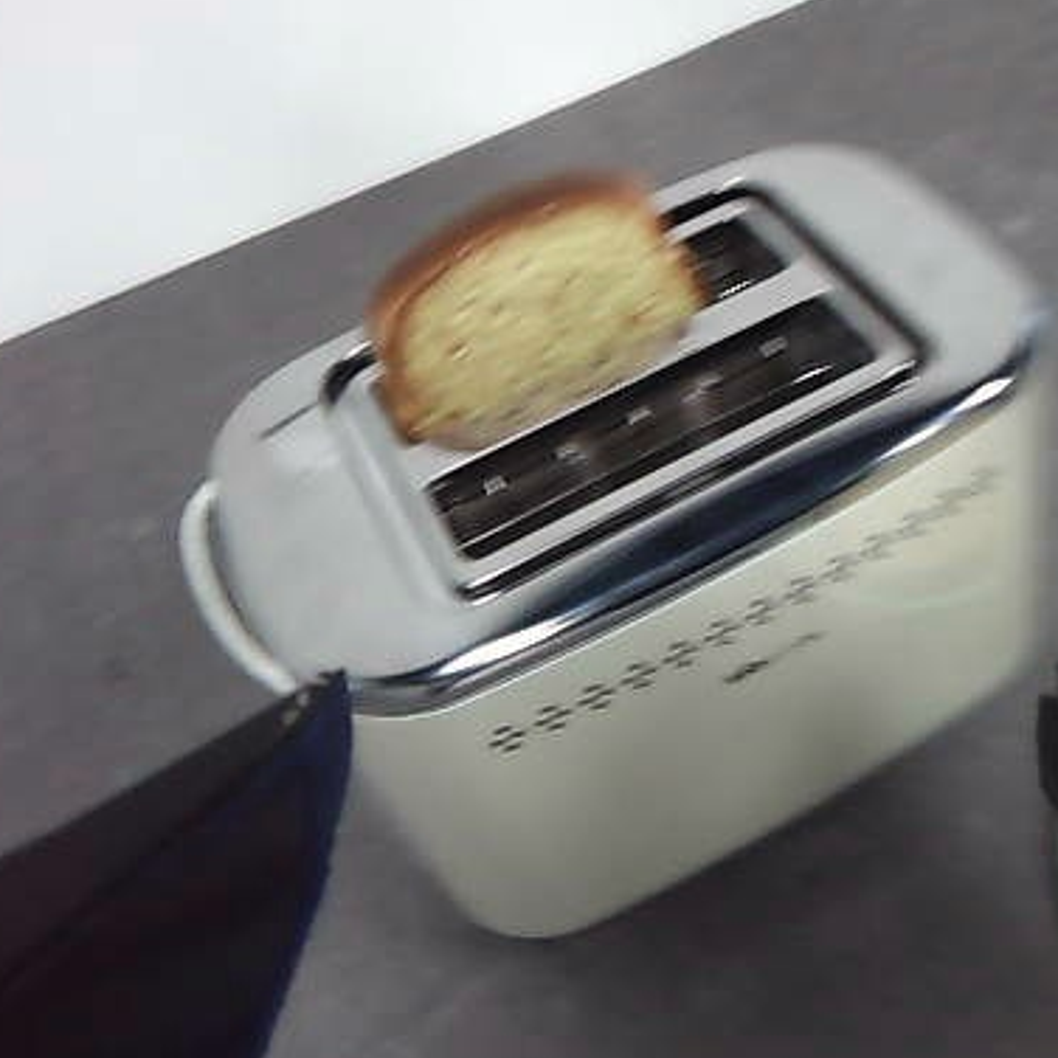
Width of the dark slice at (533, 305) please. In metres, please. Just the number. 0.066
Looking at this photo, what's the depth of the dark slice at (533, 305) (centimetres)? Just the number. 39.2
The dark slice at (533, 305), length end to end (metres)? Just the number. 0.098
